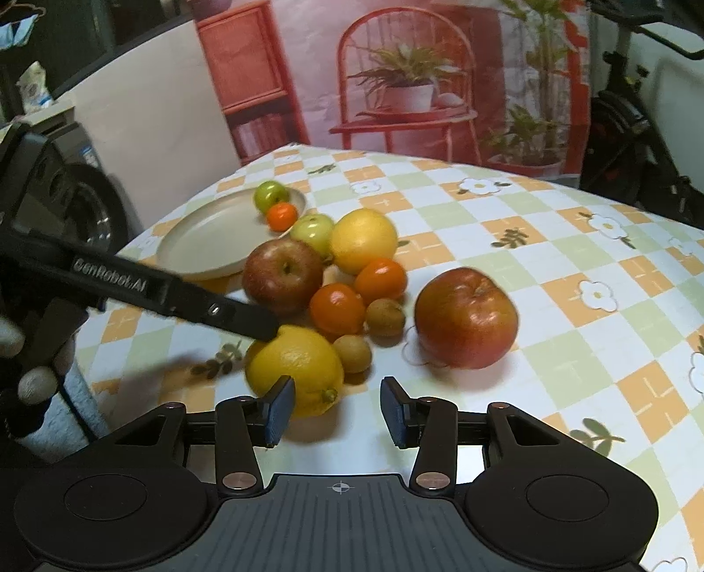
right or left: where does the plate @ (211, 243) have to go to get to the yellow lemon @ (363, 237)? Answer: right
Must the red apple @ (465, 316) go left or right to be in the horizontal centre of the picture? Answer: left
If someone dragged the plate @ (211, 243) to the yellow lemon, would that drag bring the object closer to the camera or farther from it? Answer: closer
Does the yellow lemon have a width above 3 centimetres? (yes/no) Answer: yes
